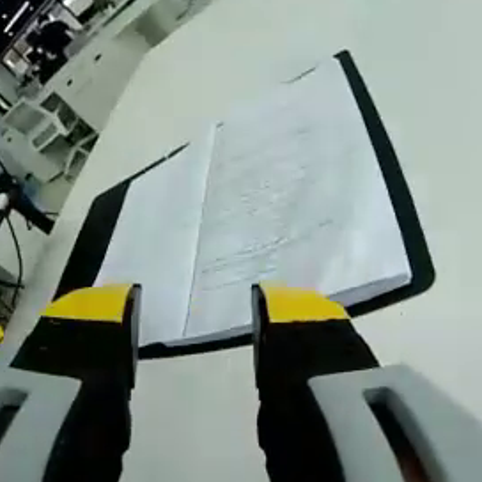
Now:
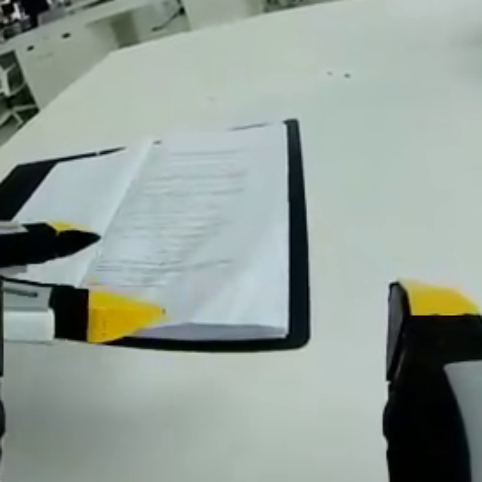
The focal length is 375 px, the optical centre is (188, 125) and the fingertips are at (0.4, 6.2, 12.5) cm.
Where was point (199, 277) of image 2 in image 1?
[306, 248]
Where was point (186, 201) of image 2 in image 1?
[267, 173]
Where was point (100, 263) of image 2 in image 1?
[203, 266]
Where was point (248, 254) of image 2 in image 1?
[347, 207]
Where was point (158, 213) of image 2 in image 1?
[244, 196]
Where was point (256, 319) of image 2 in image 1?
[377, 273]
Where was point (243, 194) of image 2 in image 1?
[321, 146]
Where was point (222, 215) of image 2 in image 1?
[307, 175]
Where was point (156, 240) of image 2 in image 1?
[251, 224]
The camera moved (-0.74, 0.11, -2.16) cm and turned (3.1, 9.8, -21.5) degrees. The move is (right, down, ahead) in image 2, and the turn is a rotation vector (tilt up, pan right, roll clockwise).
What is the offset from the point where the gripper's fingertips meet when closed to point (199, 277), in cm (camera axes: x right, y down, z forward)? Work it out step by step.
Same point in image 1: (306, 248)
Lens distortion: too large to triangulate
Estimated depth: about 28.3 cm
Right of the camera: about 0.9 cm
Down from the camera: about 12.2 cm
Offset = (right, down, depth) - fingertips = (0.9, 12.2, 28.3) - (0.4, 6.2, 12.5) = (0.5, 6.0, 15.8) cm
Between the fingers? no
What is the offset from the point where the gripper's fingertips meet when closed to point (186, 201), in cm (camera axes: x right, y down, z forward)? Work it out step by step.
Same point in image 1: (267, 173)
Lens distortion: small
Without the rotation = (267, 173) rotated by (-3.1, -9.8, 21.5) degrees = (177, 206)
Disparity in x = 177 - 186 = -9 px, too small to triangulate
Estimated depth: about 38.5 cm
Right of the camera = (x - centre x) * depth / focal length = (186 - 188) * 38.5 / 375 = -0.2 cm
Down from the camera = (y - centre y) * depth / focal length = (201 - 125) * 38.5 / 375 = 7.8 cm
Offset = (right, down, depth) - fingertips = (-0.2, 7.8, 38.5) - (0.4, 6.2, 12.5) = (-0.6, 1.6, 26.0) cm
Between the fingers? no
